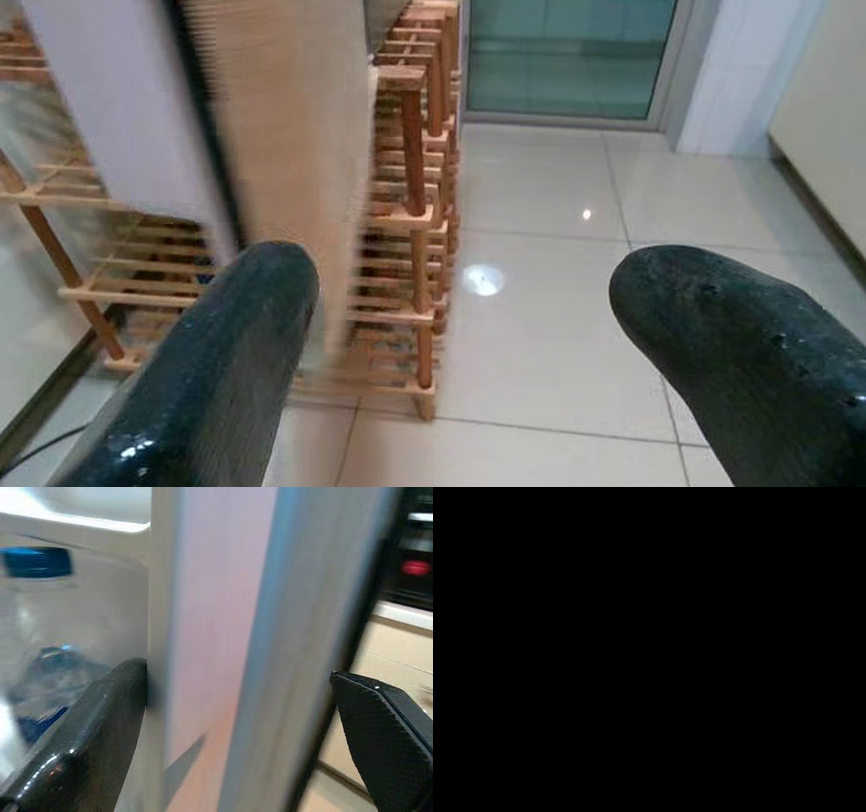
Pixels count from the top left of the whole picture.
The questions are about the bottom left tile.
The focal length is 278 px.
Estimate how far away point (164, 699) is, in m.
0.093
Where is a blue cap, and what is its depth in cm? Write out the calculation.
Location: (36, 562)
Edge pixels: (36, 547), (36, 578)
Span in the image = 578 - 547 = 31 px
Actual span ~ 1.3 cm
Depth = focal length * actual span / span in the image = 278 * 1.3 / 31 = 11.7 cm
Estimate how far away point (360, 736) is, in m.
0.081
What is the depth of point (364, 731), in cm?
7.9
